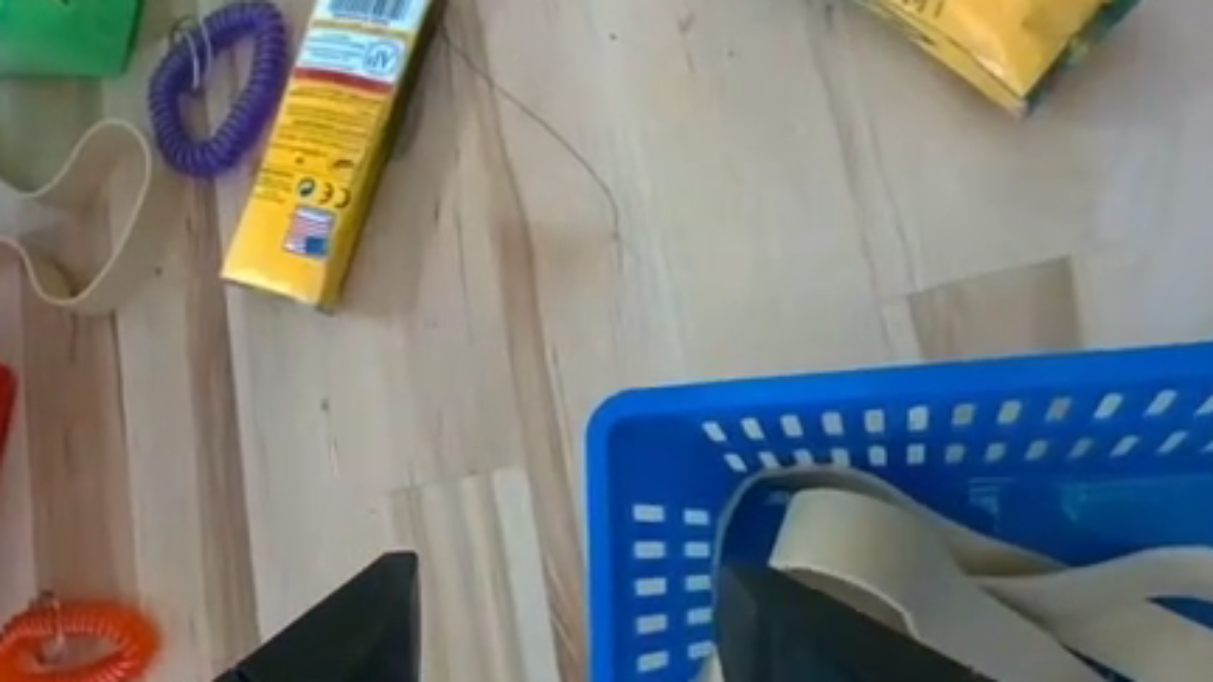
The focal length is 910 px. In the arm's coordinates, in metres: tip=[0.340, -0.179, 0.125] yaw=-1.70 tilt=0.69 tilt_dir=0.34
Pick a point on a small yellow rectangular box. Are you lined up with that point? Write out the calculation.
Small yellow rectangular box: pixel (327, 136)
Spot straight below the gripper: (660, 635)
Offset right in the picture ≈ -0.088 m
Offset up in the picture ≈ 0.139 m
Picture right, in the arm's axes = (cos(yaw), sin(yaw)) = (cos(-1.70), sin(-1.70)) = (-0.129, -0.992)
Picture up, in the arm's axes = (-sin(yaw), cos(yaw)) = (0.992, -0.129)
Move = offset right · picture right + offset up · picture up = -0.088 · (-0.129, -0.992) + 0.139 · (0.992, -0.129) = (0.149, 0.069) m
Target = tip + move = (0.340, -0.179) + (0.149, 0.069) = (0.489, -0.110) m
Distance to move = √(0.149² + 0.069²) = 0.164 m
Lined up (within 0.02 m)? 0.164 ≥ 0.02, so no
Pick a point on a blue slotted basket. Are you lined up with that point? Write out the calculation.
Blue slotted basket: pixel (925, 472)
Spot straight below the gripper: (660, 635)
Offset right in the picture ≈ 0.050 m
Offset up in the picture ≈ 0.033 m
Picture right, in the arm's axes = (cos(yaw), sin(yaw)) = (cos(-1.70), sin(-1.70)) = (-0.129, -0.992)
Picture up, in the arm's axes = (-sin(yaw), cos(yaw)) = (0.992, -0.129)
Move = offset right · picture right + offset up · picture up = 0.050 · (-0.129, -0.992) + 0.033 · (0.992, -0.129) = (0.026, -0.054) m
Target = tip + move = (0.340, -0.179) + (0.026, -0.054) = (0.366, -0.233) m
Distance to move = √(0.026² + (-0.054)²) = 0.060 m
Lined up (within 0.02 m)? 0.060 ≥ 0.02, so no
